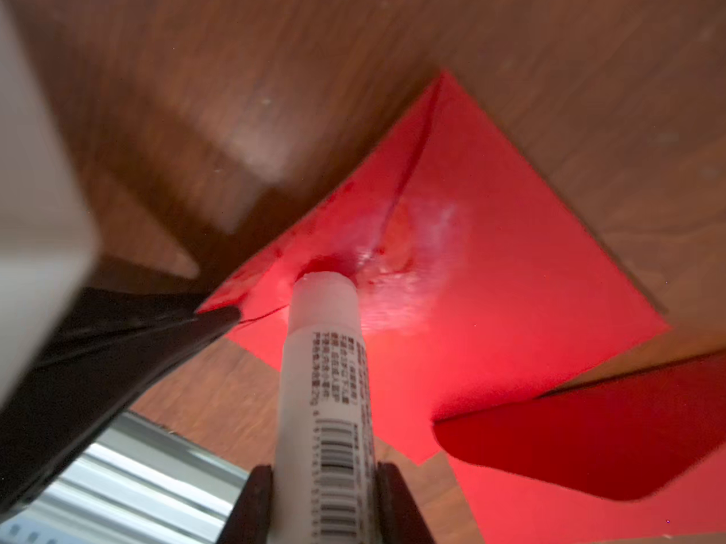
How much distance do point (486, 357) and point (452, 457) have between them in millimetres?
41

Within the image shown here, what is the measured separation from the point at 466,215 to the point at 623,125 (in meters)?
0.045

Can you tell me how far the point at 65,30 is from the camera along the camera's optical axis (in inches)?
3.62

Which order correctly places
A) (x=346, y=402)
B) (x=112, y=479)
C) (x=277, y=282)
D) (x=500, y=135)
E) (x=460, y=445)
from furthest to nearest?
1. (x=112, y=479)
2. (x=460, y=445)
3. (x=277, y=282)
4. (x=500, y=135)
5. (x=346, y=402)

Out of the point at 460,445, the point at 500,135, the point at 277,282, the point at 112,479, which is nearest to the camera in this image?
the point at 500,135

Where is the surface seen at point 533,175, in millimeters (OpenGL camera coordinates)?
(48, 26, -116)

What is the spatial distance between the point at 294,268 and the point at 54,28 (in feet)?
0.287

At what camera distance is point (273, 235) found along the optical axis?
0.406 feet

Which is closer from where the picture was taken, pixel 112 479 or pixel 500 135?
pixel 500 135

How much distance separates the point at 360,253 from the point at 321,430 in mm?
58

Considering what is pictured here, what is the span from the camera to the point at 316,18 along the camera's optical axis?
0.310 ft

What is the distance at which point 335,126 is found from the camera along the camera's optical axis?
107mm

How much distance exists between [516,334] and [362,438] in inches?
3.25

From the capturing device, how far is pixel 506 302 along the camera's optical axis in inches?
5.47

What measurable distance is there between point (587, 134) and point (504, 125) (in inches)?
0.91

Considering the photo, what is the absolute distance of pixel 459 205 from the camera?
120 mm

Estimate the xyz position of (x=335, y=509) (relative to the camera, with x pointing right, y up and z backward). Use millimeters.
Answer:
(-6, -42, -74)

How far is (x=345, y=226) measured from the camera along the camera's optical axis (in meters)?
0.122

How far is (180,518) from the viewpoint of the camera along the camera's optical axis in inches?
8.21

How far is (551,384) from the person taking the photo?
0.159 metres

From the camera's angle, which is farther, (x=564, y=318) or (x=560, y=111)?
(x=564, y=318)

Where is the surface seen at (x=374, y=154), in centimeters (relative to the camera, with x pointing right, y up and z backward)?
(0.3, 3.1, -11.1)

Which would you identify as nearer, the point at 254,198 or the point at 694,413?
the point at 254,198
